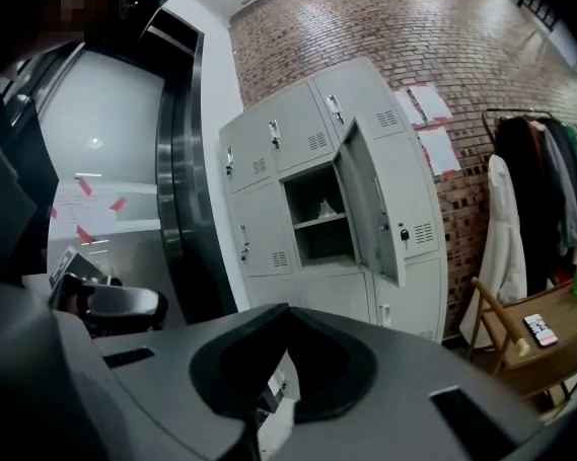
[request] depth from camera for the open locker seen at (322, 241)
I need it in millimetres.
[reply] 1016
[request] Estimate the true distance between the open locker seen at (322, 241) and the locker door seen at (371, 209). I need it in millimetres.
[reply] 640
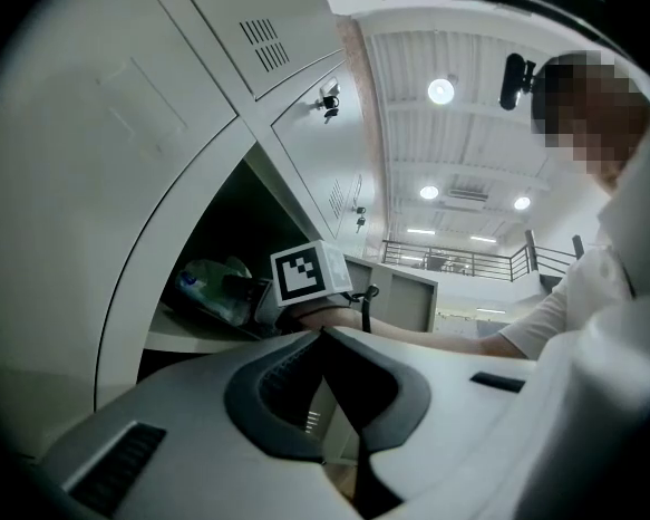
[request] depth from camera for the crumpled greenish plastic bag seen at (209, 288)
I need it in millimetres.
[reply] 259
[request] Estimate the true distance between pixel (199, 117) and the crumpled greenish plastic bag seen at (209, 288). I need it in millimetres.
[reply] 261
